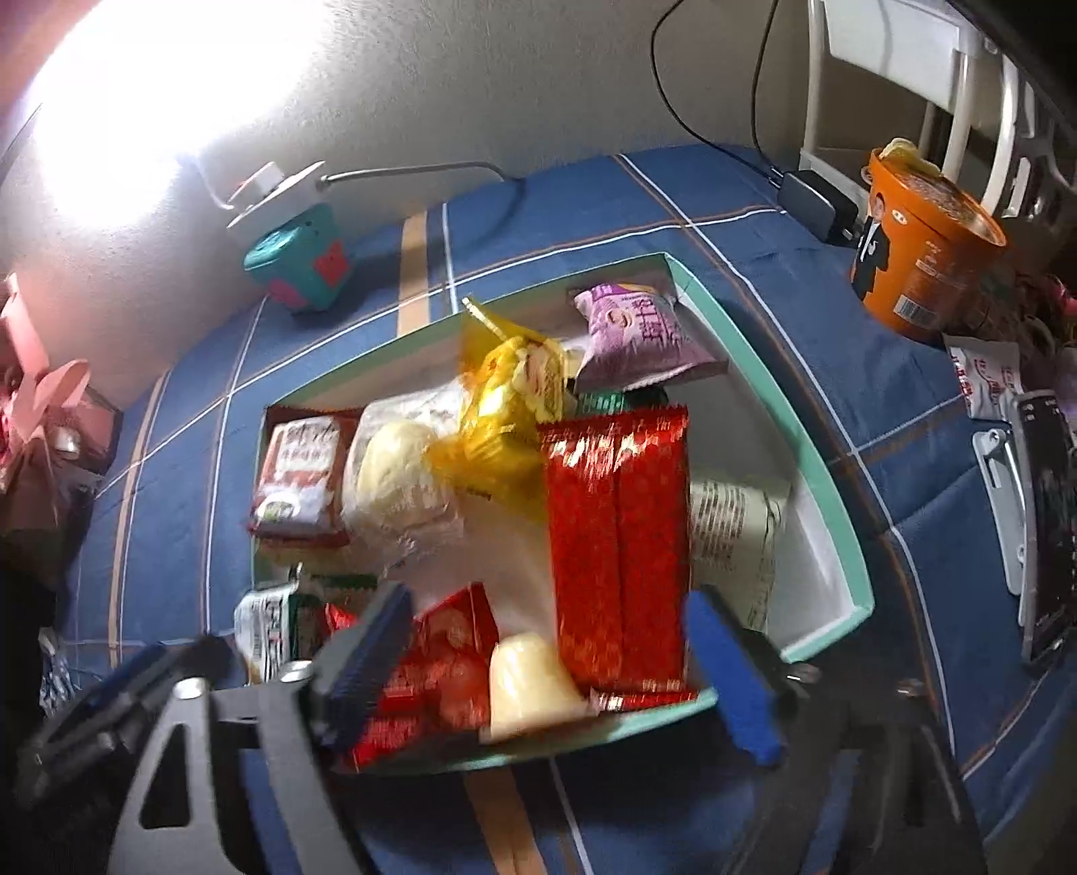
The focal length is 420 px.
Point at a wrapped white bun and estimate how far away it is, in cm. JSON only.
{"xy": [398, 485], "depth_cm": 16.8}
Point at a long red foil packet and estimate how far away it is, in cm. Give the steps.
Location: (616, 539)
Opposite edges: (551, 565), (688, 553)
Apparent size = sqrt((688 - 551)**2 + (565 - 553)**2) = 138 px
True size ~ 5.3 cm
Depth = focal length * true size / apparent size = 420 * 5.3 / 138 = 16.1 cm
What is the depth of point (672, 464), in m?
0.146
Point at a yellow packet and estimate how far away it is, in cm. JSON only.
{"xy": [505, 411], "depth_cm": 17.5}
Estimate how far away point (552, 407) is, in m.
0.179
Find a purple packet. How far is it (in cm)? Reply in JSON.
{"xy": [640, 330], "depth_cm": 17.1}
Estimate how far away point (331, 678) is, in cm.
6.9
